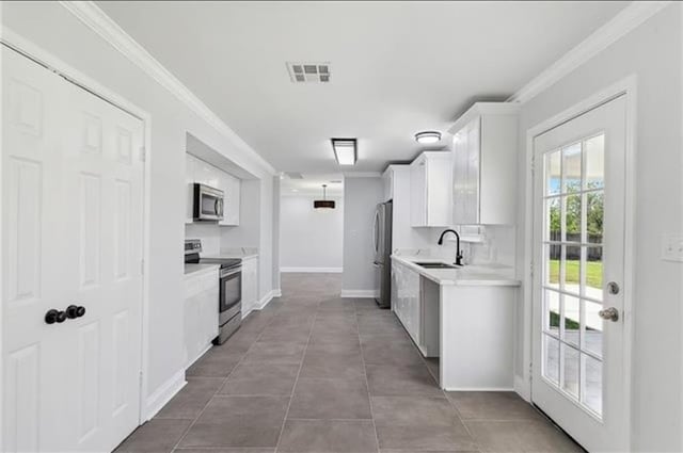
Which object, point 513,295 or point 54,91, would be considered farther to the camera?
point 513,295

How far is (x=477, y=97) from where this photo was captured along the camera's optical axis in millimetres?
3016

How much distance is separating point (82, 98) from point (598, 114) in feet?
9.27

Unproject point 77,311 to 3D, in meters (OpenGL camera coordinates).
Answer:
(-1.30, -0.42, -1.75)

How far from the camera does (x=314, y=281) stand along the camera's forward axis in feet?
29.9

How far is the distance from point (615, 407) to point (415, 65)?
234cm

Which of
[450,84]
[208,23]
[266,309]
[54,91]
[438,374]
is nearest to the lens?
[54,91]

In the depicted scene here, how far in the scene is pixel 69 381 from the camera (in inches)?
69.0

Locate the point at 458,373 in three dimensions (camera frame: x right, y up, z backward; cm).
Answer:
(98, -123, -296)

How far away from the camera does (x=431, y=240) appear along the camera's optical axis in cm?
567

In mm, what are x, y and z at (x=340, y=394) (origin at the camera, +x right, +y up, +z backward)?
(-4, -1353, -2848)

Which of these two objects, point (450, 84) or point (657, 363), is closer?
point (657, 363)

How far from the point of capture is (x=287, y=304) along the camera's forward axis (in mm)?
6426

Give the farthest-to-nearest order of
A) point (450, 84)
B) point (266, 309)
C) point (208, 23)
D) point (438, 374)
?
point (266, 309), point (438, 374), point (450, 84), point (208, 23)

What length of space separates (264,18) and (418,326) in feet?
10.5

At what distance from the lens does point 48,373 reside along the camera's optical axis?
1624 millimetres

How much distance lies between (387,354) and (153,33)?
3.43m

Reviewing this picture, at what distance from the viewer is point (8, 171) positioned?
141 centimetres

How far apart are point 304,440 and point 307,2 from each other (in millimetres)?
2499

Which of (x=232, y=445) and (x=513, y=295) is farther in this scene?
(x=513, y=295)

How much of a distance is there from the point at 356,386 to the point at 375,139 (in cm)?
281

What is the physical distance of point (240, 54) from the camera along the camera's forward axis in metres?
2.29

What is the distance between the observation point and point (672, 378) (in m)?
1.57
